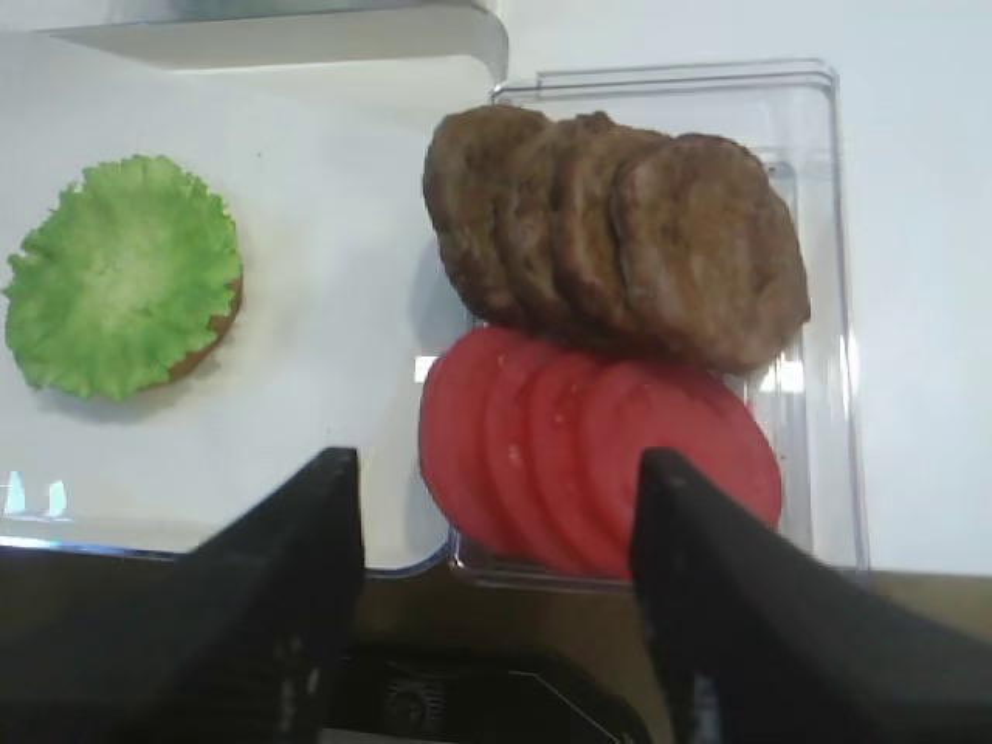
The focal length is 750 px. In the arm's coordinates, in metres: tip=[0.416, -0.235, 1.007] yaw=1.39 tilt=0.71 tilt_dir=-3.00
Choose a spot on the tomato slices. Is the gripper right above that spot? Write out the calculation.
Tomato slices: pixel (597, 467)
Where the gripper would land: (602, 541)
Gap right in the image ≈ -0.001 m
Gap up in the image ≈ 0.023 m
Image right, in the arm's axes = (cos(yaw), sin(yaw)) = (cos(1.39), sin(1.39)) = (0.180, 0.984)
Image up, in the arm's axes = (-sin(yaw), cos(yaw)) = (-0.984, 0.180)
Move = gap right · image right + gap up · image up = -0.001 · (0.180, 0.984) + 0.023 · (-0.984, 0.180) = (-0.023, 0.003) m
New position = tip + move = (0.416, -0.235) + (-0.023, 0.003) = (0.393, -0.232) m
Length of the move = √((-0.023)² + 0.003²) = 0.023 m
Lined up (within 0.02 m)? 0.023 ≥ 0.02, so no
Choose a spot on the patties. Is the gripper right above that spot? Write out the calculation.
Patties: pixel (626, 237)
Where the gripper would land: (602, 541)
Gap right in the image ≈ 0.013 m
Gap up in the image ≈ 0.099 m
Image right, in the arm's axes = (cos(yaw), sin(yaw)) = (cos(1.39), sin(1.39)) = (0.180, 0.984)
Image up, in the arm's axes = (-sin(yaw), cos(yaw)) = (-0.984, 0.180)
Move = gap right · image right + gap up · image up = 0.013 · (0.180, 0.984) + 0.099 · (-0.984, 0.180) = (-0.095, 0.031) m
New position = tip + move = (0.416, -0.235) + (-0.095, 0.031) = (0.321, -0.204) m
Length of the move = √((-0.095)² + 0.031²) = 0.100 m
Lined up (within 0.02 m)? 0.100 ≥ 0.02, so no
